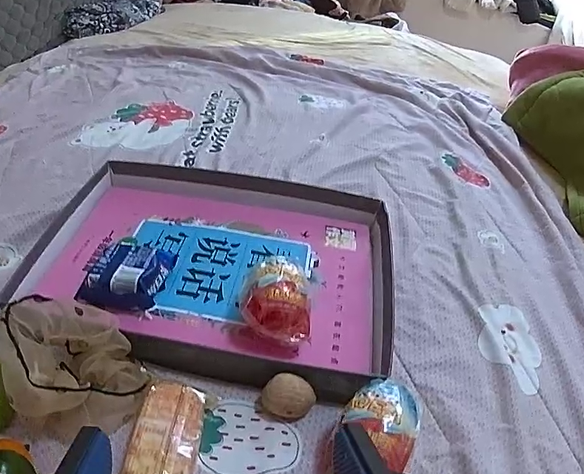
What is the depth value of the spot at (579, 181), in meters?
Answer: Roughly 0.625 m.
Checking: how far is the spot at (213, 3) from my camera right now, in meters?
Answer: About 1.578 m.
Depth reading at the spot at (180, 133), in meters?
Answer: Approximately 0.587 m.
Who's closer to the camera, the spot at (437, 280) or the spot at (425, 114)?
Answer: Pretty sure it's the spot at (437, 280).
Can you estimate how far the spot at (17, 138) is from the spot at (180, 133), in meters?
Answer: roughly 0.237 m
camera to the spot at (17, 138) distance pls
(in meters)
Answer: That's 0.551 m.
